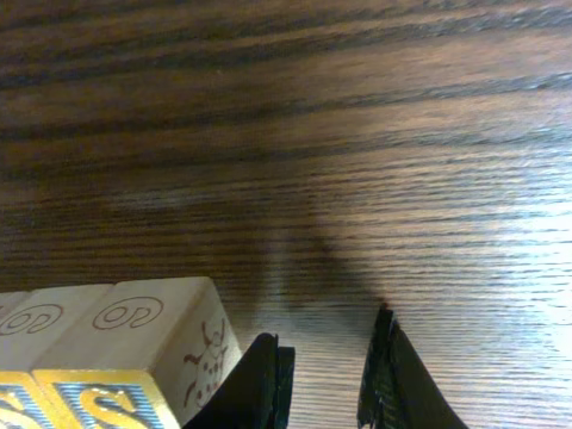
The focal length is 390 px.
Can you tell me which is farther away, the point at (551, 73) or the point at (93, 143)? -> The point at (93, 143)
i need the depth for the point at (129, 186)
Use centimetres. -> 9.4 cm
which is nearer, the point at (26, 373) or the point at (321, 399) -> The point at (26, 373)
Range to the point at (38, 61) in centimetres? -> 8.4 cm
Give me the range from the camera to the point at (426, 300). Use centimetres. -> 8.9 cm
How far is the point at (321, 399) from the point at (26, 373) in centimetres? -> 7.5 cm
How far apart are the point at (38, 61) and the point at (551, 73) in real space, point to point in centimetres? -> 10.0 cm
